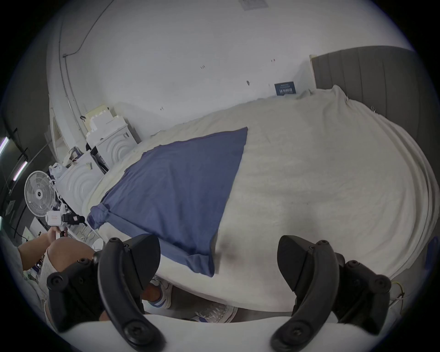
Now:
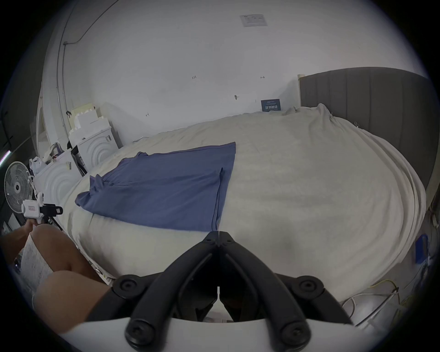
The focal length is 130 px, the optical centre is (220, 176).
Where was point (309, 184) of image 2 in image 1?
[318, 177]
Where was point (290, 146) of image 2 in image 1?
[302, 134]
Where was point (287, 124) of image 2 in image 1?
[301, 109]
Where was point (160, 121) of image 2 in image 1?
[175, 113]
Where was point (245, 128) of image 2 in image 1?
[258, 115]
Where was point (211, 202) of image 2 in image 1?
[219, 196]
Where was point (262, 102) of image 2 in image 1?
[276, 85]
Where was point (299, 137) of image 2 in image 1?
[313, 123]
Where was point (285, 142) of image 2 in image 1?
[298, 129]
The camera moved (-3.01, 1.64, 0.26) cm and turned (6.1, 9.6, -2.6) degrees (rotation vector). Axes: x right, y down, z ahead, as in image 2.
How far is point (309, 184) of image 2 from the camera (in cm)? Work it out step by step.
Same point in image 1: (318, 177)
Lens distortion: too large to triangulate
Depth: about 21.3 cm
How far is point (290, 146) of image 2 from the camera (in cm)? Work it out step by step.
Same point in image 1: (302, 134)
Lens distortion: too large to triangulate
Depth: about 34.7 cm
